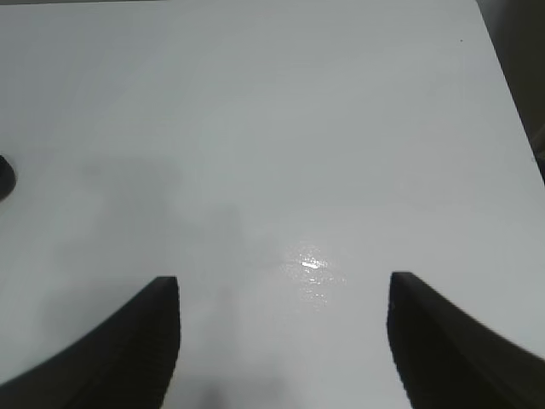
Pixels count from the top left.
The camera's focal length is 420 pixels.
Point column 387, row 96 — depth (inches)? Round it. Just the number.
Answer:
19
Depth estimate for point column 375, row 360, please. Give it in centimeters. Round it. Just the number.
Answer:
33
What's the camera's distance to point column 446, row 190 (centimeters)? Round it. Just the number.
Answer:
41
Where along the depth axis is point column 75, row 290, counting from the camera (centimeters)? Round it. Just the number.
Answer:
36
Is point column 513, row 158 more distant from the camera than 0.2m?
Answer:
Yes.
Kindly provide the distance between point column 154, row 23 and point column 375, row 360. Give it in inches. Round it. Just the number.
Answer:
19
